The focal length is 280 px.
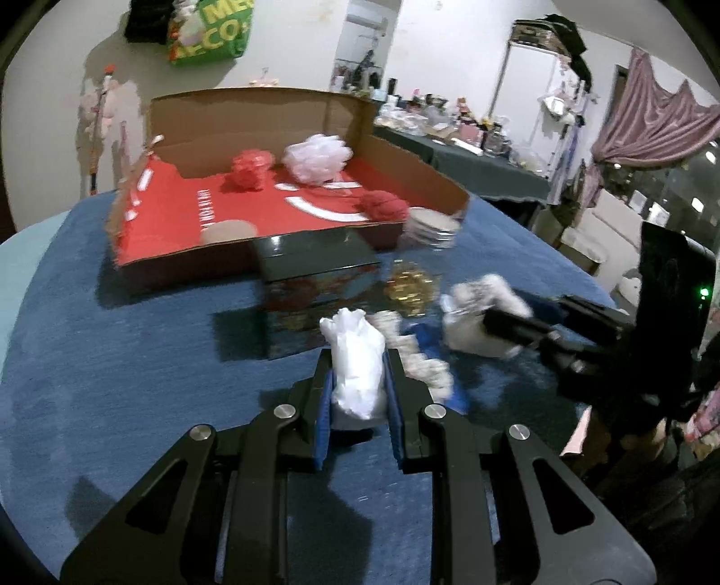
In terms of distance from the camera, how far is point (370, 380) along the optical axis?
10.0cm

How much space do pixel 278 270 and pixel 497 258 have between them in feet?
1.011

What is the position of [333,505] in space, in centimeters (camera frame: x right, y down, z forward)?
(-1.2, 10.6, 10.4)

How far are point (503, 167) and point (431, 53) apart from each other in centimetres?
84.5

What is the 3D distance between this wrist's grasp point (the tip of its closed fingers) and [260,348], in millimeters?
72

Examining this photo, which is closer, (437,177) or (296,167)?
(437,177)

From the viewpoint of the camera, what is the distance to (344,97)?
0.379 metres

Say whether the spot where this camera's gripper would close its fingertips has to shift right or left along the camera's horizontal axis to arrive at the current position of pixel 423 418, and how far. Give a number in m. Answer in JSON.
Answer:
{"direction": "right", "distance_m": 0.020}

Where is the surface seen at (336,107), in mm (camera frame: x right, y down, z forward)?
(-35, -293, 384)

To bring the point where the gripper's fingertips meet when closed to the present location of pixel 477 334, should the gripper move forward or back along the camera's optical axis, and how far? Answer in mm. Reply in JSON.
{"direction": "forward", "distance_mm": 31}

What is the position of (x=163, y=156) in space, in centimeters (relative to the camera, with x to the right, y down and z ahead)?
(-27.8, -18.7, 29.4)

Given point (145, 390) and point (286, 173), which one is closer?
point (145, 390)

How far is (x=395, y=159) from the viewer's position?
38.3 cm

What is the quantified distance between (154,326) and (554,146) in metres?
2.383

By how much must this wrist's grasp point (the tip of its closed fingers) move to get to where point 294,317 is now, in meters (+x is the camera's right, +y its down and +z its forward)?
(-0.035, -0.018, 0.019)

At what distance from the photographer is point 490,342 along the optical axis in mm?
159

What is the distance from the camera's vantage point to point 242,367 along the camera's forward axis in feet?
0.505

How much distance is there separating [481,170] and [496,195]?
0.227 meters

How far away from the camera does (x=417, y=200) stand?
0.358 metres

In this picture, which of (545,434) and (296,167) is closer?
(545,434)

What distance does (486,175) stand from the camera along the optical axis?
103.1 centimetres

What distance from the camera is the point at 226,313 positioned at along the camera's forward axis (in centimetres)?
18.1

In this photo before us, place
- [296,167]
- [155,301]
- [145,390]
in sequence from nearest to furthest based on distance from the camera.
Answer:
[145,390] → [155,301] → [296,167]

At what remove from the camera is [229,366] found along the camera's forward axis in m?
0.151

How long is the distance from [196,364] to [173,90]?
1.222 m

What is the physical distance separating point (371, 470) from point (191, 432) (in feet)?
0.317

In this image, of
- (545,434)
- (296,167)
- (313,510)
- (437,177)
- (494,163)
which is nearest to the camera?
(313,510)
